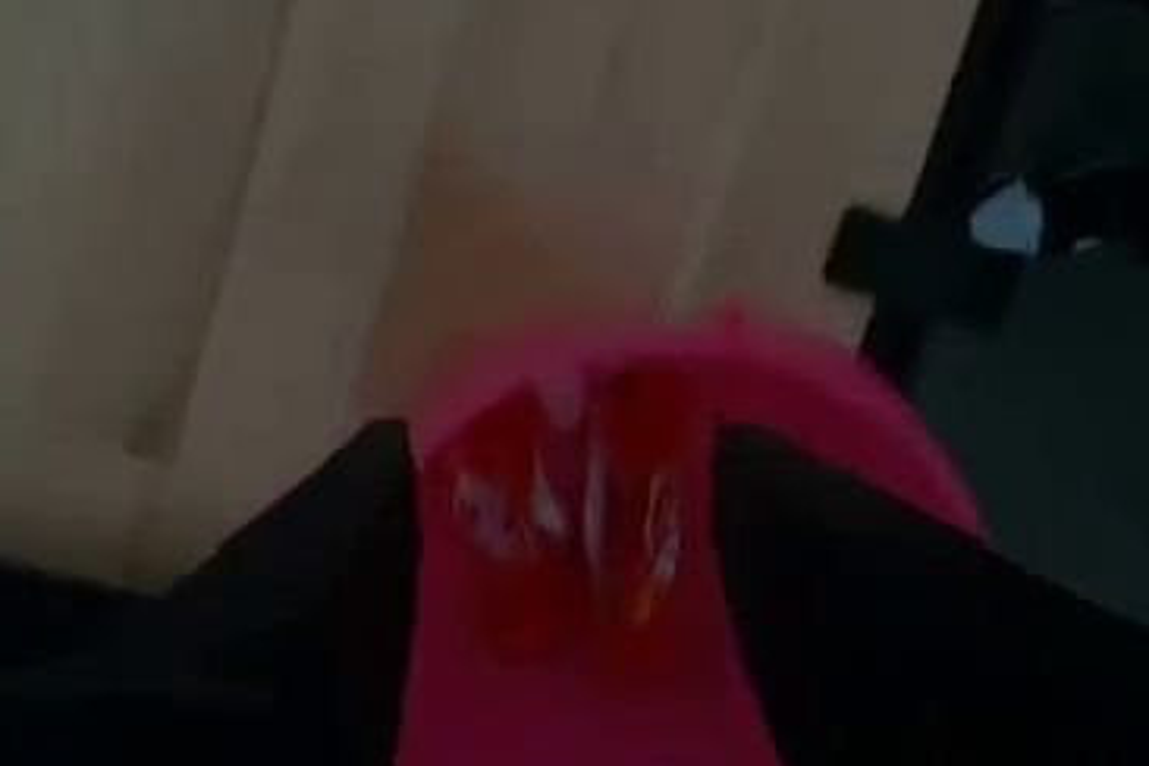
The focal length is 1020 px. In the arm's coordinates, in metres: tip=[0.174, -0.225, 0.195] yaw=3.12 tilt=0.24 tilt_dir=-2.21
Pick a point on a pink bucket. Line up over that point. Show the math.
Pink bucket: pixel (679, 428)
Where the gripper would land: (423, 256)
Offset right in the picture ≈ 0.075 m
Offset up in the picture ≈ -0.051 m
Picture right, in the arm's axes = (cos(yaw), sin(yaw)) = (cos(3.12), sin(3.12)) = (-1.000, 0.022)
Picture up, in the arm's axes = (-sin(yaw), cos(yaw)) = (-0.022, -1.000)
Move = offset right × picture right + offset up × picture up = 0.075 × (-1.000, 0.022) + (-0.051) × (-0.022, -1.000) = (-0.074, 0.053) m
Target = tip + move = (0.174, -0.225) + (-0.074, 0.053) = (0.100, -0.172) m
Distance to move = √((-0.074)² + 0.053²) = 0.091 m
Lined up already (within 0.02 m)? 0.091 ≥ 0.02, so no
